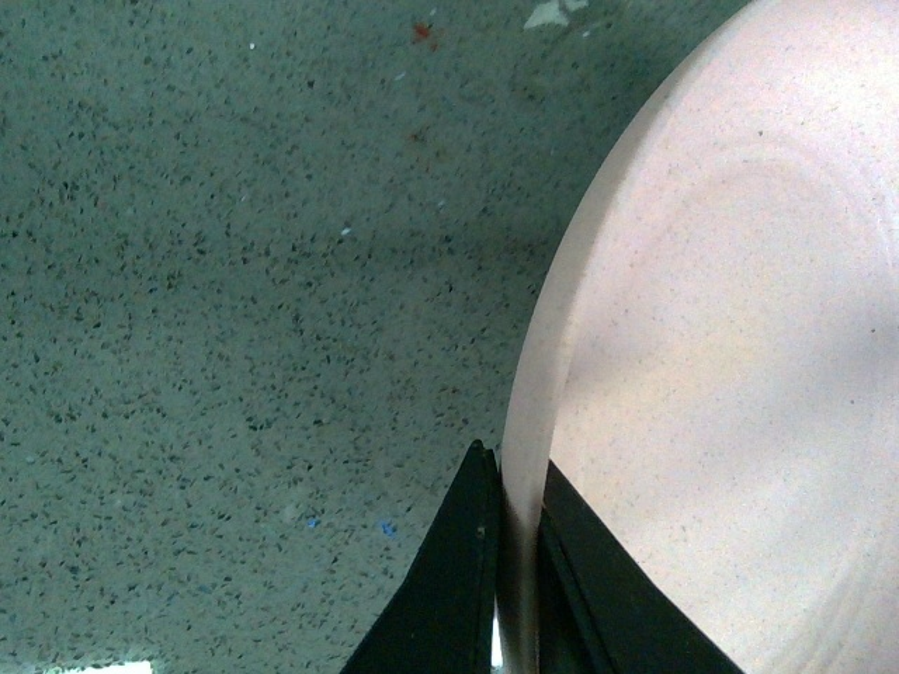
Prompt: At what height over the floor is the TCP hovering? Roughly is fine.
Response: approximately 11 centimeters

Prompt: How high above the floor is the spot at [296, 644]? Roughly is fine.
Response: approximately 0 centimeters

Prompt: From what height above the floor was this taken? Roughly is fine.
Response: approximately 21 centimeters

